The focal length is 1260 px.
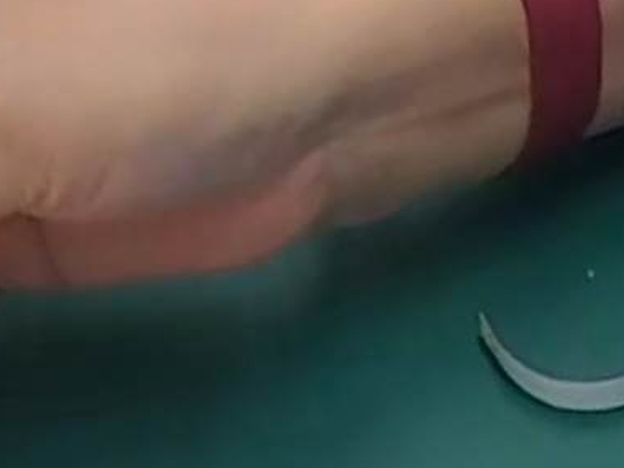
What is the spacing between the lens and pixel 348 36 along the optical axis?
0.739 feet

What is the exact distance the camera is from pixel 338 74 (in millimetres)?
223

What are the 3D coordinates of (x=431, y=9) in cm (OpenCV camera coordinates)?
(2.2, -4.0, 23.3)

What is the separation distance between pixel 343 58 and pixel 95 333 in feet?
0.28

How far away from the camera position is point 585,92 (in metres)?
0.26

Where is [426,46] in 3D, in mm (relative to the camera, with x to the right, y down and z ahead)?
(21, -34, 233)

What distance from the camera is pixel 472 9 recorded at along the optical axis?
0.24 metres

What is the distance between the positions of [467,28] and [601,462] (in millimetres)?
87

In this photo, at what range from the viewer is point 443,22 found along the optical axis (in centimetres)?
23.3

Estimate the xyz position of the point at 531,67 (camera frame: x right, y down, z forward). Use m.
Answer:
(0.044, -0.033, 0.253)

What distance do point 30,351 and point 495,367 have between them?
0.09 metres

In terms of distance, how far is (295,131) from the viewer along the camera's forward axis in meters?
0.22

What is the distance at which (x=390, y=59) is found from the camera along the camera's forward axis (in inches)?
8.99

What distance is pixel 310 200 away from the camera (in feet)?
0.77

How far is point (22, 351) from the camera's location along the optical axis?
0.27 metres

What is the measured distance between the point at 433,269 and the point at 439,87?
54 millimetres
